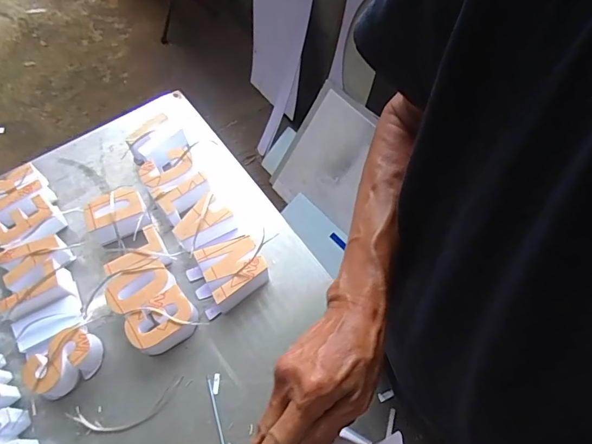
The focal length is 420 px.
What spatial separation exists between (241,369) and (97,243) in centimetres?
29.5

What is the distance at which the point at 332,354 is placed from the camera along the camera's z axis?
0.995 feet

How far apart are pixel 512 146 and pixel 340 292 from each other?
0.178 meters

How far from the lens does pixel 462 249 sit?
0.977ft

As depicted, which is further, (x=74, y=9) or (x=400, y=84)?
(x=74, y=9)

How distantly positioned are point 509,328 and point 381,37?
0.241m

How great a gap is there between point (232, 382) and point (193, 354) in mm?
64

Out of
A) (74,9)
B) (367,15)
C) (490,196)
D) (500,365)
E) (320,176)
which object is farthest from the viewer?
(74,9)

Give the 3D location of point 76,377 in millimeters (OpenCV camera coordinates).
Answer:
(-282, 200, 539)

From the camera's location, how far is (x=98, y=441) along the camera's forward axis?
0.517m

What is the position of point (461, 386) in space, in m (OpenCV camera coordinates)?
(0.130, 0.130, 0.331)

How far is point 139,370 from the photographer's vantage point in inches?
22.25

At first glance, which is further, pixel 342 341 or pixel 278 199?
pixel 278 199

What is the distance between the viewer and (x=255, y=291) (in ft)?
1.999

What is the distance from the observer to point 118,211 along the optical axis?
617mm

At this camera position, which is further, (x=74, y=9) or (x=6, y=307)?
(x=74, y=9)

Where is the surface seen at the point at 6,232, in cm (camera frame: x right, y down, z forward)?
(-42.5, 1.5, 61.7)

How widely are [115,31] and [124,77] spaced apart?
29.0 centimetres

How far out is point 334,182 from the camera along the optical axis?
1.423 metres

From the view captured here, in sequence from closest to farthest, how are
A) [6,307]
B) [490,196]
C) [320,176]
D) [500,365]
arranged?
1. [490,196]
2. [500,365]
3. [6,307]
4. [320,176]

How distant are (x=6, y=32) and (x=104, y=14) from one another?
1.485 ft

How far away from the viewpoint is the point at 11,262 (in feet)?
1.931

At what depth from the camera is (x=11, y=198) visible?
0.636m
